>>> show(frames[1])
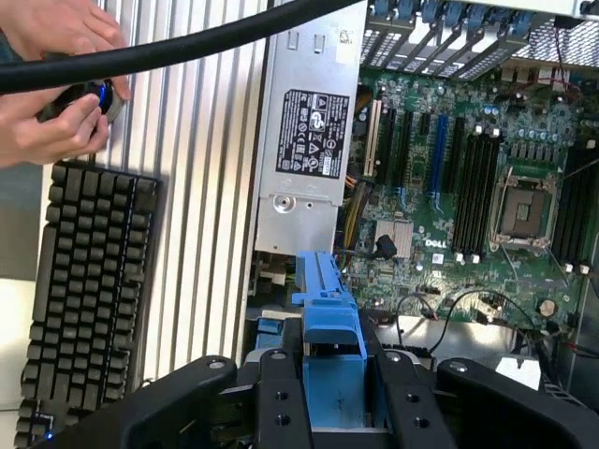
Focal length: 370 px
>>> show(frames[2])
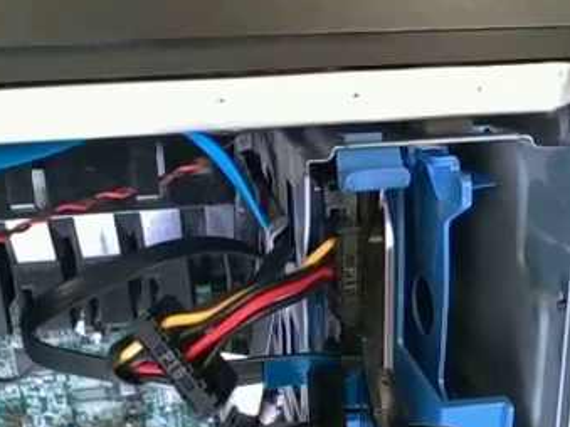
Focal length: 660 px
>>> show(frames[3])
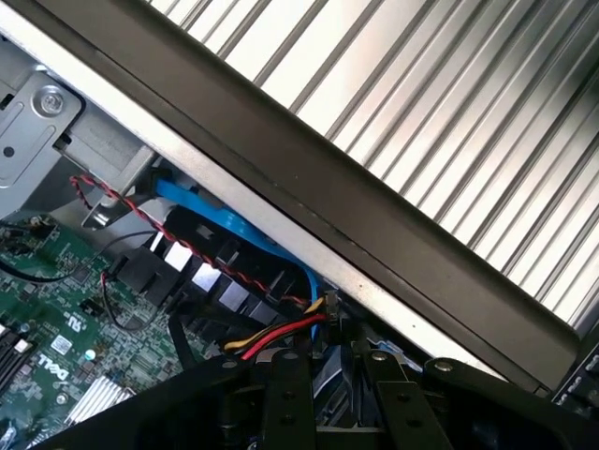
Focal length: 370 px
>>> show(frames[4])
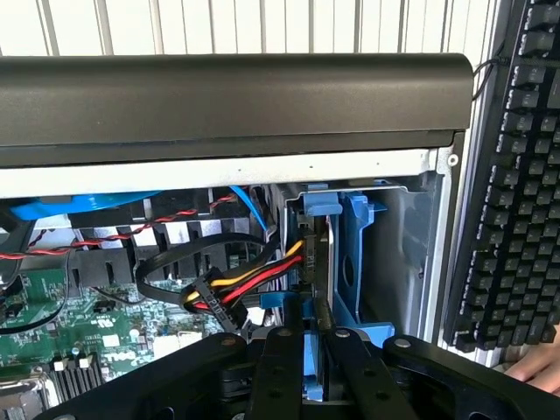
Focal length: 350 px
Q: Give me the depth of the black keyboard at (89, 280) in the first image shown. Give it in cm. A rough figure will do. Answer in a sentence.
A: The black keyboard at (89, 280) in the first image shown lies at roughly 43 cm from the camera.
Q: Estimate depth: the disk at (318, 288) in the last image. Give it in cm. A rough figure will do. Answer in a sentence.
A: From the look of it, the disk at (318, 288) in the last image is 18 cm from the camera.
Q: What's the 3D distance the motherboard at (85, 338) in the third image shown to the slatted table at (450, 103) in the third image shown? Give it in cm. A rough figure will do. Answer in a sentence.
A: The distance of the motherboard at (85, 338) in the third image shown from the slatted table at (450, 103) in the third image shown is about 37 cm.
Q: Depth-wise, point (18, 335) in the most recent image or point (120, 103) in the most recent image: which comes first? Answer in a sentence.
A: Of point (18, 335) in the most recent image and point (120, 103) in the most recent image, the lower depth value goes to point (120, 103) in the most recent image.
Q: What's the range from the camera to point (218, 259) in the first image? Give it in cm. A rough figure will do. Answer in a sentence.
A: Relative to the camera, point (218, 259) in the first image sits at a depth of 47 cm.
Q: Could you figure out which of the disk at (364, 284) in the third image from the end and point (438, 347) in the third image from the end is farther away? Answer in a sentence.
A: Of the disk at (364, 284) in the third image from the end and point (438, 347) in the third image from the end, the one with the larger depth is point (438, 347) in the third image from the end.
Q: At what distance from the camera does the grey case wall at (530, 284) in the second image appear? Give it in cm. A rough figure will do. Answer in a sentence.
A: The camera sees the grey case wall at (530, 284) in the second image at a depth of 20 cm.
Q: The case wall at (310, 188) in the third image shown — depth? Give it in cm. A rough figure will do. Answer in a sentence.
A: From where the picture was taken, the case wall at (310, 188) in the third image shown is about 15 cm away.
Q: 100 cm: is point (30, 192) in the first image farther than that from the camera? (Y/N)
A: N
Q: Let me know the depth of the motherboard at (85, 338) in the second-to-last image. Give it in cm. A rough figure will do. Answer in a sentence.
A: The estimated depth of the motherboard at (85, 338) in the second-to-last image from the camera is 30 cm.
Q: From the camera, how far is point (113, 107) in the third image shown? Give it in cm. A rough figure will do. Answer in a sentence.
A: Measured from the camera, point (113, 107) in the third image shown is 15 cm away.
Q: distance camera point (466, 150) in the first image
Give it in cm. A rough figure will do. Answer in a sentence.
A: Along the camera's viewing axis, point (466, 150) in the first image is 44 cm out.
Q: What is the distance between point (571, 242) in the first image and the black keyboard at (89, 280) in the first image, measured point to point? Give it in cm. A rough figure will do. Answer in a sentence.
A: The segment joining point (571, 242) in the first image and the black keyboard at (89, 280) in the first image has a length of 59 cm.
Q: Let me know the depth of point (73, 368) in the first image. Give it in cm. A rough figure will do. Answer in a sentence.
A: The range from the camera to point (73, 368) in the first image is 45 cm.
